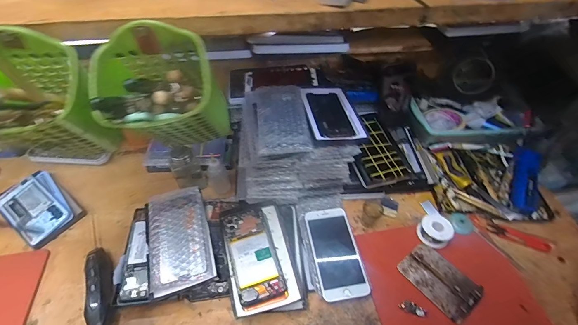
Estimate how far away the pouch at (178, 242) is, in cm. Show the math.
Opposite edges: (167, 192), (183, 289)
True size across the line of sight ≈ 16.9 cm
Apparent size = √((183 − 167)² + (289 − 192)²) = 98 px
Focal length ≈ 300 px
Depth = focal length × true size / apparent size = 300 × 16.9 / 98 = 51.7 cm
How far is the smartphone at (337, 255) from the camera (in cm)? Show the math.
Opposite edges: (319, 210), (347, 299)
True size across the line of sight ≈ 16.1 cm
Apparent size = √((347 − 319)² + (299 − 210)²) = 93 px
Depth = focal length × true size / apparent size = 300 × 16.1 / 93 = 51.9 cm
